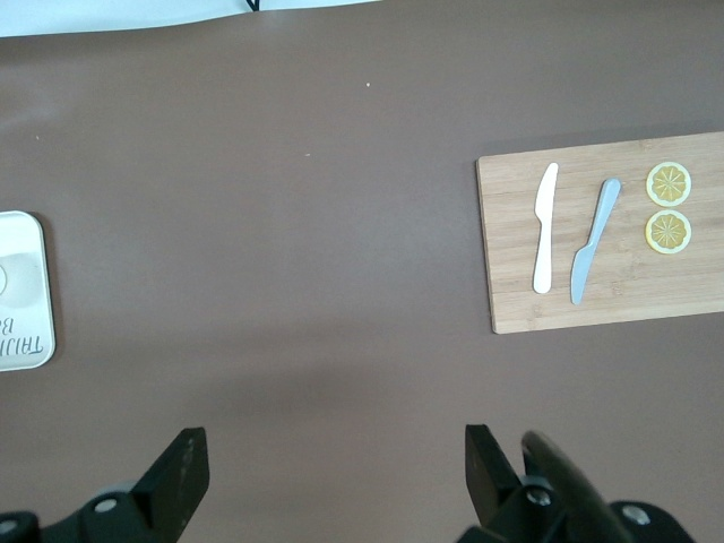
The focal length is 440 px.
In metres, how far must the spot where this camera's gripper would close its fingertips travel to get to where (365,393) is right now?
0.453

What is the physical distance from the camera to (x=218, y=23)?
1.981 feet

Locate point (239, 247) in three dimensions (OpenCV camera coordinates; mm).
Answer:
(-174, -36, 606)

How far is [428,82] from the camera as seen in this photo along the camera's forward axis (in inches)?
23.52

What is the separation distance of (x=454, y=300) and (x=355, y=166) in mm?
227

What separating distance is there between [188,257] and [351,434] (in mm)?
335

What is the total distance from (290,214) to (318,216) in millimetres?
39

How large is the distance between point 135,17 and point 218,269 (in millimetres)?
368

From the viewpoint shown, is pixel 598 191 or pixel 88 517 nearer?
pixel 88 517

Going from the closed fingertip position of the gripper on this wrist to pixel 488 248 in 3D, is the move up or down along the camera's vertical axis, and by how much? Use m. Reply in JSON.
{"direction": "up", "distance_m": 0.093}

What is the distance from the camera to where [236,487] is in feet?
2.000

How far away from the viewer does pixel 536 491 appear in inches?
4.12

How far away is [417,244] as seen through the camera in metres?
0.600

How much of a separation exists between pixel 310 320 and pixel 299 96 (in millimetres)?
309

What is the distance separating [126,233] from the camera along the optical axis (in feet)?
2.001

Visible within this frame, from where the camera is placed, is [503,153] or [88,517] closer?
[88,517]

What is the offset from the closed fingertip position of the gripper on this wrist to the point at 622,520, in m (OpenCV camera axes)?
(0.066, -0.007, -0.071)

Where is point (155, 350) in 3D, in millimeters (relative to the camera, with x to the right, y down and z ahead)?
(-293, 108, 611)

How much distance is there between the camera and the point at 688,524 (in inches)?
23.41

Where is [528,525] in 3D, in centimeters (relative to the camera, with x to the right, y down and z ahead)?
(3.6, 5.5, 9.5)

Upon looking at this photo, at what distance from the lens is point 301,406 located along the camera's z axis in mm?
606

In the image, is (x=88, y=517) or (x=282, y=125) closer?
(x=88, y=517)

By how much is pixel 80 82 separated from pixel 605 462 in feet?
2.959

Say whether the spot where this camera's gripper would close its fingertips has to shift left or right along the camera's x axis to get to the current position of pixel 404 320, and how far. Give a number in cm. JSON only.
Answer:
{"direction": "right", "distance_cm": 6.5}

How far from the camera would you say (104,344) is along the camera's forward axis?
612 mm
